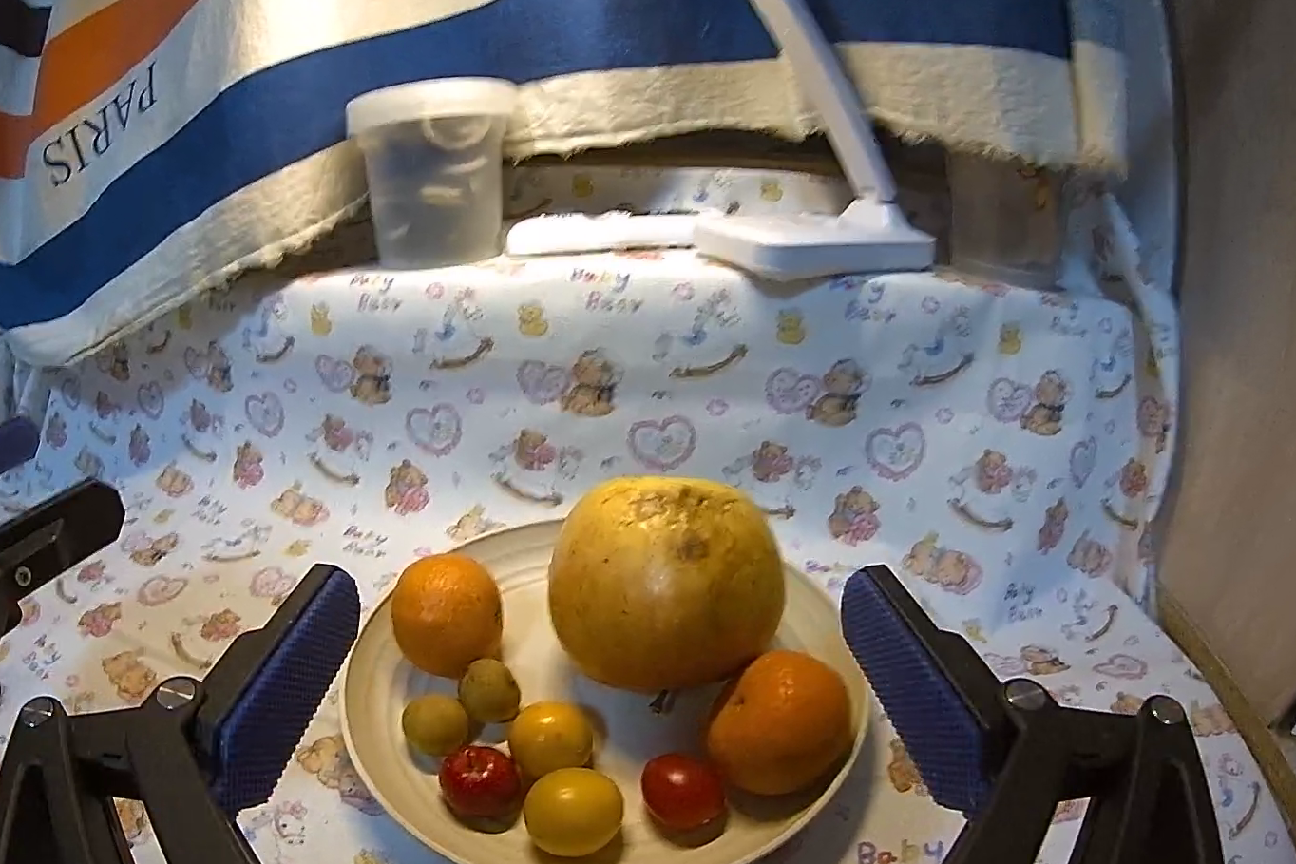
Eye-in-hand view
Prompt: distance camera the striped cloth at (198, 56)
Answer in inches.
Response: 10 inches

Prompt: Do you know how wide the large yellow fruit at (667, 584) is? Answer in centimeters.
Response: 8 centimeters

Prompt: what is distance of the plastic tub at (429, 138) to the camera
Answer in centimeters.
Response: 28 centimeters

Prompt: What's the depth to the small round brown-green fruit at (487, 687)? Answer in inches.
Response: 7 inches

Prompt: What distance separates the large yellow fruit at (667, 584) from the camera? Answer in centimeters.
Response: 17 centimeters

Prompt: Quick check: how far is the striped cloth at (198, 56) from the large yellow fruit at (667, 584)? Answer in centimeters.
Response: 38 centimeters

